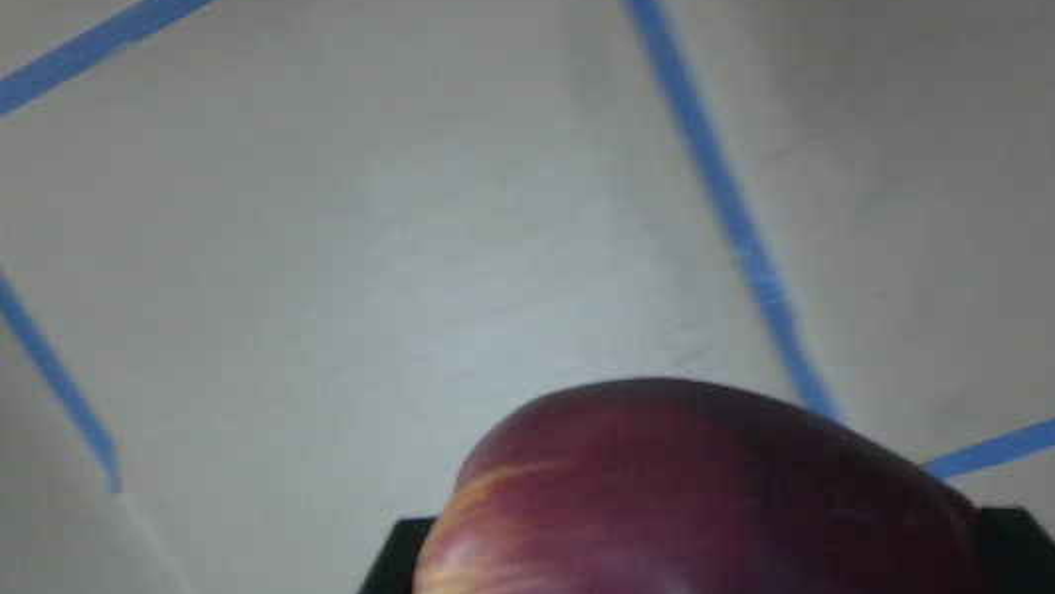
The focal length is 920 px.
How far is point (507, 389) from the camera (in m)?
0.31
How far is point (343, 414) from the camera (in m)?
0.32
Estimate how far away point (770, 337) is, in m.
0.30
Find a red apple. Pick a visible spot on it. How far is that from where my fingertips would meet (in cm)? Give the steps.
Where the fingertips would meet: at (705, 539), depth ≈ 16.0 cm
Red apple: at (644, 529), depth ≈ 11.9 cm
Ahead = object depth − fingertip depth = 11.9 − 16.0 = -4.1 cm
Right of the fingertips ≈ -1.1 cm
Down from the fingertips ≈ -1.6 cm
Distance = √(ahead² + right² + down²) = √((-4.1)² + (-1.1)² + (-1.6)²) = 4.5 cm
